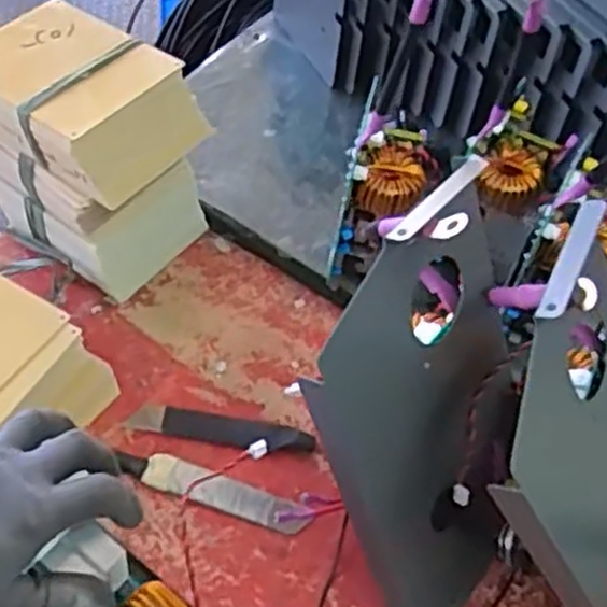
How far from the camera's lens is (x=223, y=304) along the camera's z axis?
2.426ft

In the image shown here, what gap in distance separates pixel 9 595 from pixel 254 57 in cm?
73.8

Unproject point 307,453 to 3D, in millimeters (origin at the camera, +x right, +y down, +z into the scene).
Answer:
(1, 115, 651)

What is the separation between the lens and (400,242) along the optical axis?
453 mm

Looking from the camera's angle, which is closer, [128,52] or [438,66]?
[128,52]

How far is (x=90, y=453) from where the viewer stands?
44.1cm

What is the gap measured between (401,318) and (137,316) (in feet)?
1.036

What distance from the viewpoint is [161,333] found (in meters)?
0.713

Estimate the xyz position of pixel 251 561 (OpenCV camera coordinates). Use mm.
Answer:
(-39, 182, 601)

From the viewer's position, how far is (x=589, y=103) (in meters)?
0.784

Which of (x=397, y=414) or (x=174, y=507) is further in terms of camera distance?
(x=174, y=507)

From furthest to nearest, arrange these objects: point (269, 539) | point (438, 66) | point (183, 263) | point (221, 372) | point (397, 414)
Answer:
point (438, 66) → point (183, 263) → point (221, 372) → point (269, 539) → point (397, 414)

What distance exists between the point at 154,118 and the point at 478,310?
0.295 metres

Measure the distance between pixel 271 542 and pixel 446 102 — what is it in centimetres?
50.1

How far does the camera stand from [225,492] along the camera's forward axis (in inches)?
24.63

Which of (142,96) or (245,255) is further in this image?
(245,255)

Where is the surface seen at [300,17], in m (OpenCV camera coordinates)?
(-0.004, -0.354, 0.984)

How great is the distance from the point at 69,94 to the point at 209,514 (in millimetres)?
335

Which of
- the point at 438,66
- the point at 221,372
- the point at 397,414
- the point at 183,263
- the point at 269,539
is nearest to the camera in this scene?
the point at 397,414

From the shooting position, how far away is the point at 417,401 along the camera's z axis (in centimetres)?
51.2

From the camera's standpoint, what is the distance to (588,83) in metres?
0.775

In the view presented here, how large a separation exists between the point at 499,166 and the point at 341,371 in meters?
0.305

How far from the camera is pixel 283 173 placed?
0.839m
